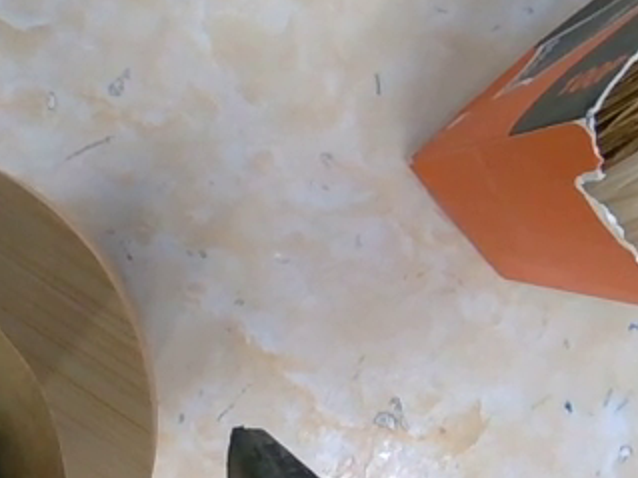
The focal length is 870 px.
Measure how much further back the spot at pixel (213, 375) is relative to the spot at pixel (627, 221). Report lengths in millimeters.
Answer:
Approx. 62 millimeters
How far back from the lens is the spot at pixel (343, 97)? Report lengths in millimeters.
Answer:
Approx. 320 millimeters
Distance, the spot at pixel (245, 99) to the spot at pixel (343, 97)? Report lengths in millimeters.
Answer:
Approx. 34 millimeters
If you stretched a string from the spot at pixel (213, 375) straight to the spot at pixel (369, 465), how long would it be? Report lengths in millimeters.
Answer:
Approx. 66 millimeters
